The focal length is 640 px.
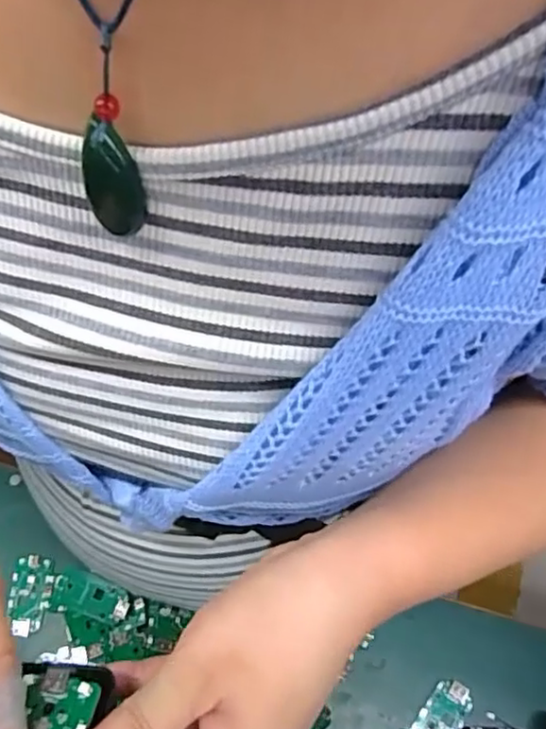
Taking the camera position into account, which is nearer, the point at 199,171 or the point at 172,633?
the point at 199,171

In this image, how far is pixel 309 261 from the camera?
17.8 centimetres

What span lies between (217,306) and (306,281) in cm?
2.9

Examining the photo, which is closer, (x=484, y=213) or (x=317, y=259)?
(x=484, y=213)

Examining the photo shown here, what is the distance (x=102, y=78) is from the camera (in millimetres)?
152

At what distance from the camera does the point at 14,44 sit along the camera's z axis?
15.7 cm

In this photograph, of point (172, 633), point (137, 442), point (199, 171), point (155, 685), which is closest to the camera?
point (199, 171)

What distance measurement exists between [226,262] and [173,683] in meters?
0.129

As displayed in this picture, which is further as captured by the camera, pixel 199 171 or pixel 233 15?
pixel 199 171

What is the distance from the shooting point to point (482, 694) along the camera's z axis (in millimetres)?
470

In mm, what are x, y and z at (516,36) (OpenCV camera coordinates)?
(49, -65, 141)

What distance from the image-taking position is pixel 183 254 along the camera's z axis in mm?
184

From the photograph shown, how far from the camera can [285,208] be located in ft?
0.555

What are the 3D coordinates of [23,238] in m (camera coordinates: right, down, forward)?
(-0.076, -0.037, 0.195)

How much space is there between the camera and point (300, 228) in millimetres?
173

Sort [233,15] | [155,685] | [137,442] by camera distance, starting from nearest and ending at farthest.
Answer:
1. [233,15]
2. [155,685]
3. [137,442]

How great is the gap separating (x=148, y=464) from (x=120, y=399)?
33 mm

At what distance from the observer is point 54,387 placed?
0.228m

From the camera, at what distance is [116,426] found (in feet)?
0.762

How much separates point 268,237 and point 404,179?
0.122ft

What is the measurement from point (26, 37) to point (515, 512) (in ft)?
0.721

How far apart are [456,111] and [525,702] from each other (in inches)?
18.45

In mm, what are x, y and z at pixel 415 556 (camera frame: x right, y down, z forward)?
(48, 66, 214)
